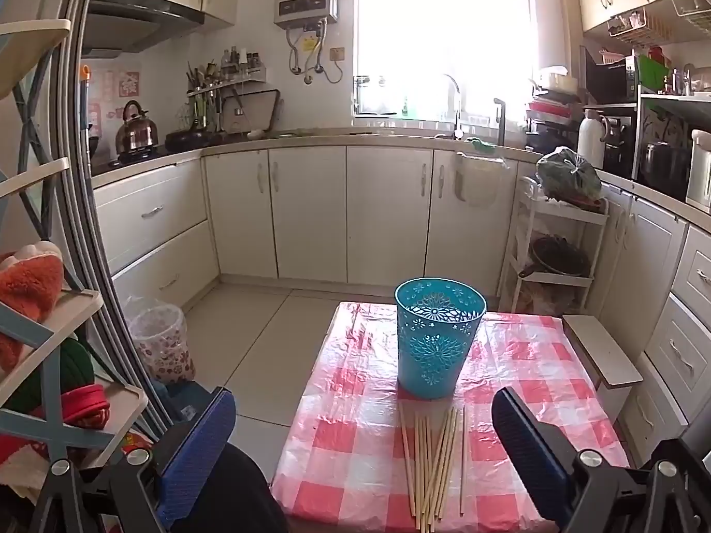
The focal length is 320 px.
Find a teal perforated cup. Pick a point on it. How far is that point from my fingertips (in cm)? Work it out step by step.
Where the fingertips would meet: at (360, 383), depth ≈ 13.1 cm
Teal perforated cup: at (437, 344), depth ≈ 42.4 cm
Ahead = object depth - fingertip depth = 42.4 - 13.1 = 29.3 cm
Right of the fingertips ≈ 10.4 cm
Down from the fingertips ≈ 2.6 cm
Straight-line distance = √(ahead² + right² + down²) = √(29.3² + 10.4² + 2.6²) = 31.2 cm
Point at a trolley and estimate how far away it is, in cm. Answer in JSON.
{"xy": [555, 279], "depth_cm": 111.2}
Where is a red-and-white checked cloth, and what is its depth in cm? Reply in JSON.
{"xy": [359, 440], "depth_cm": 41.6}
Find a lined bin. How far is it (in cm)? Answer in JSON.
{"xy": [162, 342], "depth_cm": 90.9}
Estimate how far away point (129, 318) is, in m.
0.930
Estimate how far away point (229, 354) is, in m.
1.224
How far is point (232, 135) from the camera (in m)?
1.641
